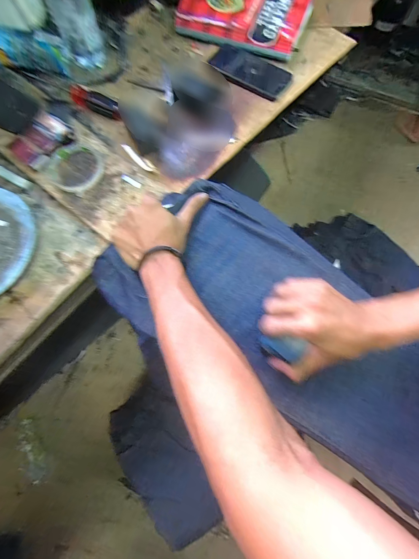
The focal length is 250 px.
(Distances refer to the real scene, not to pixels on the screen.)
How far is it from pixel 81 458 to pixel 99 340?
463 mm

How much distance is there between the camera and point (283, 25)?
0.50 meters

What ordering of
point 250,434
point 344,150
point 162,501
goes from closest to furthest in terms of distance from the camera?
point 250,434
point 162,501
point 344,150

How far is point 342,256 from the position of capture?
101.1 centimetres

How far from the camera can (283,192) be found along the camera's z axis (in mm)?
1363

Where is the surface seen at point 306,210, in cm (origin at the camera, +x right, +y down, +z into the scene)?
(53.9, -38.0, 140.8)

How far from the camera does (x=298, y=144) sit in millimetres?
1396

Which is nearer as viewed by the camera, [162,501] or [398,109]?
[162,501]

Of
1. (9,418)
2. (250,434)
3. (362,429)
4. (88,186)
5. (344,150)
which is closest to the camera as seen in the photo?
(250,434)

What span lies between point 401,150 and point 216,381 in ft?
5.92

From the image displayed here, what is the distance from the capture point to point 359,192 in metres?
1.39

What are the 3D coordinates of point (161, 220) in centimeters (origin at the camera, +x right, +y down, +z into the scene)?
(-6.5, -8.0, 34.3)

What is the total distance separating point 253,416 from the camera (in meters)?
0.17

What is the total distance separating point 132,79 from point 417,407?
0.72 m

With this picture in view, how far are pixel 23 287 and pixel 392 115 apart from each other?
1970 mm

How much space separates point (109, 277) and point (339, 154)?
152.9 cm

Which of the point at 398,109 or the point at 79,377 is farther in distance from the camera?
the point at 398,109

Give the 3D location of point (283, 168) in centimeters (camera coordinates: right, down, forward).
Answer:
(39.2, -58.3, 133.8)

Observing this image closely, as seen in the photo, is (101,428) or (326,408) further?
(101,428)

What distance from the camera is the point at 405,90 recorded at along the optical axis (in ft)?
4.84

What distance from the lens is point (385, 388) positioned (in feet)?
1.12

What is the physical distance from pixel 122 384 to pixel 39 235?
0.89m

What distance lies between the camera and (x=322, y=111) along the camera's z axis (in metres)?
1.44
